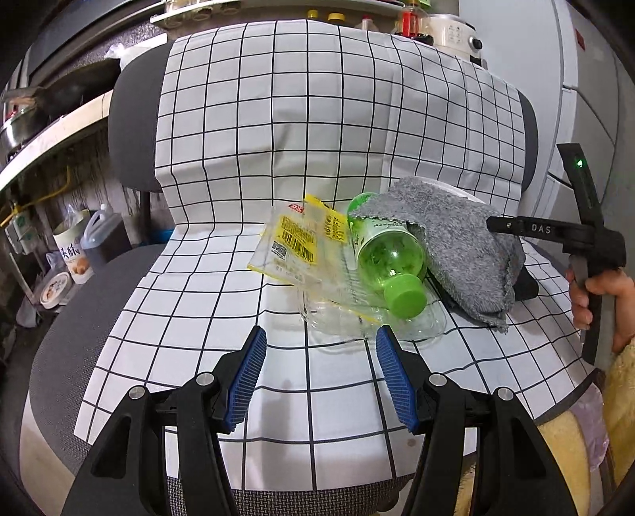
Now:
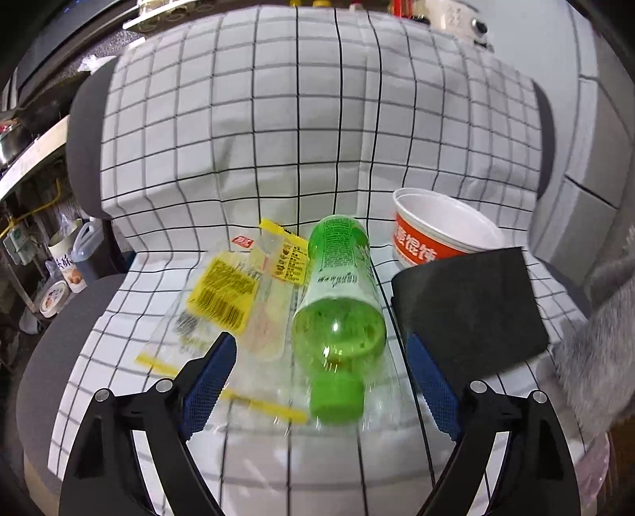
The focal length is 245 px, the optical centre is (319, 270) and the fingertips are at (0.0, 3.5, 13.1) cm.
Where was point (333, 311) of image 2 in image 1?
[390, 244]
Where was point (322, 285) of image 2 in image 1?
[378, 228]
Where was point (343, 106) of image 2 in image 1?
[374, 109]
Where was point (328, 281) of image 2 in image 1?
[381, 225]
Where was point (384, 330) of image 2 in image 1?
[424, 261]
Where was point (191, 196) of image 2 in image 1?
[244, 171]
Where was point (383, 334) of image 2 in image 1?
[423, 263]
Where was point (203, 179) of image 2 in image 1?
[260, 156]
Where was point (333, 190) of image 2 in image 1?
[363, 175]
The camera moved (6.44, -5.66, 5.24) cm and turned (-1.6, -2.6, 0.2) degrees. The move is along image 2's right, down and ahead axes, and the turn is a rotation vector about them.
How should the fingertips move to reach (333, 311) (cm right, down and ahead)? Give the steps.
In image 1: (390, 244)
Lens distortion: small
Corrected for the turn = (390, 244) rotated by (1.6, 2.6, -0.2) degrees = (402, 236)
Shift in y = 236 - 311 = -75 px
Pixels from centre = 236 - 270 = -34 px
Depth = (focal length × move down - pixels from centre × move ahead) / shift = (245 × (-5.66) - (-34) × 5.24) / (-75) = (-1386.7 - (-178.16)) / (-75) = -1208.54 / (-75) = 16.1 cm
Right of the camera = (x - centre x) × depth / focal length = (333 - 319) × 16.1 / 245 = 0.9 cm
Down from the camera = (y - centre y) × depth / focal length = (311 - 270) × 16.1 / 245 = 2.7 cm
From the fingertips = (right, down, depth) - fingertips = (0.9, 2.7, 16.1) - (0.0, 3.5, 13.1) = (0.9, -0.8, 3.0) cm
Would closing now pinch that exact spot? no
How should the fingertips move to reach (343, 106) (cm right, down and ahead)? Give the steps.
In image 1: (374, 109)
Lens distortion: too large to triangulate
Estimated depth ≈ 22.2 cm
Right of the camera ≈ 2.5 cm
Down from the camera ≈ -17.8 cm
From the fingertips = (right, down, depth) - fingertips = (2.5, -17.8, 22.2) - (0.0, 3.5, 13.1) = (2.5, -21.3, 9.1) cm
Would closing now pinch that exact spot? no
